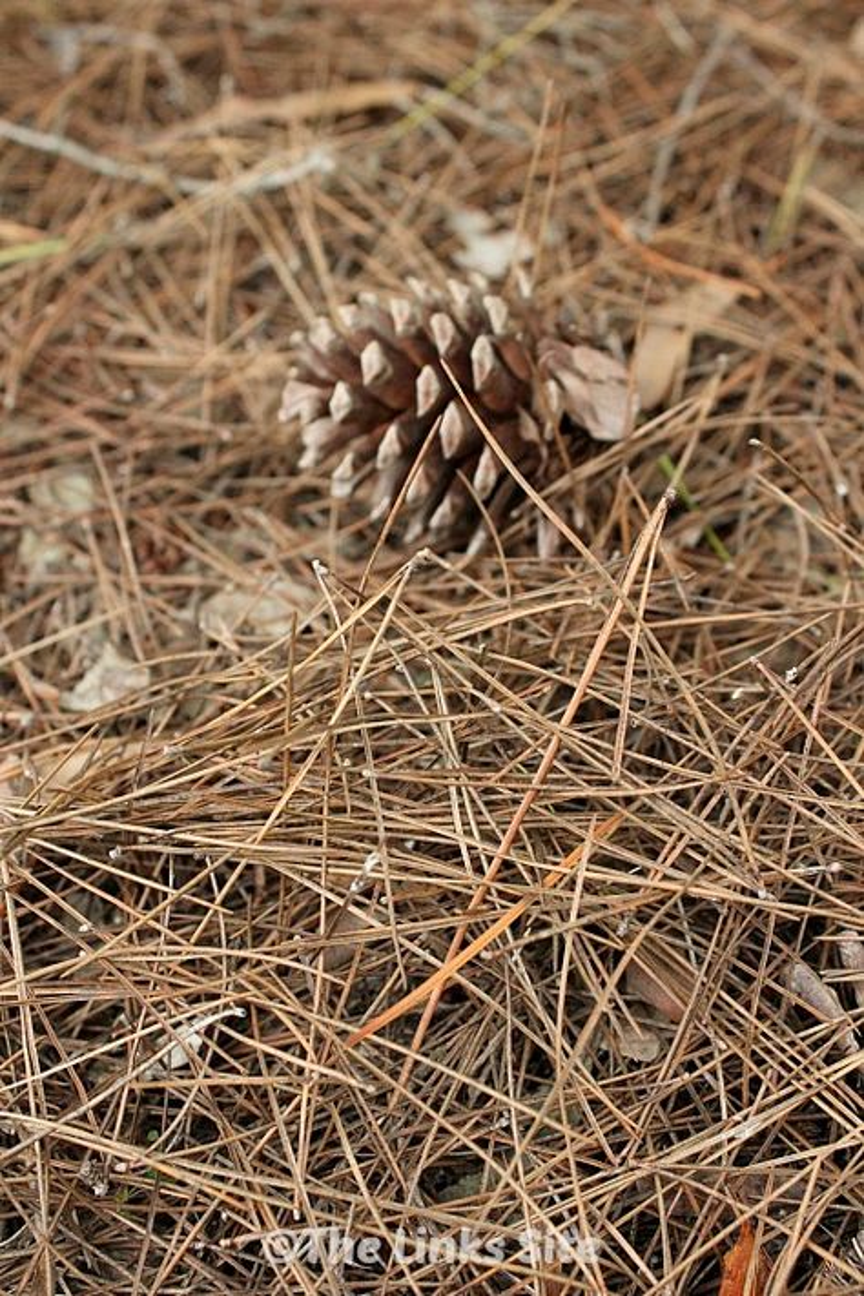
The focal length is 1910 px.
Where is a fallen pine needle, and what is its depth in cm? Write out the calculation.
Pixel: (480, 941)
Edges: (349, 1047), (622, 817)
Size in pixels = √((622 - 349)² + (1047 - 817)²) = 357 px
Real size ≈ 7.3 cm
Depth = focal length × real size / size in pixels = 1910 × 7.3 / 357 = 39.1 cm
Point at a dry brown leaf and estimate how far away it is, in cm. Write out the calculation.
Pixel: (675, 338)
Edges: (638, 396), (719, 281)
Size in pixels = √((719 - 638)² + (396 - 281)²) = 141 px
Real size ≈ 3.7 cm
Depth = focal length × real size / size in pixels = 1910 × 3.7 / 141 = 50.1 cm
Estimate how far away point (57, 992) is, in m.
0.396
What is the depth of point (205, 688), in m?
0.443
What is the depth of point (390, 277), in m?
0.524
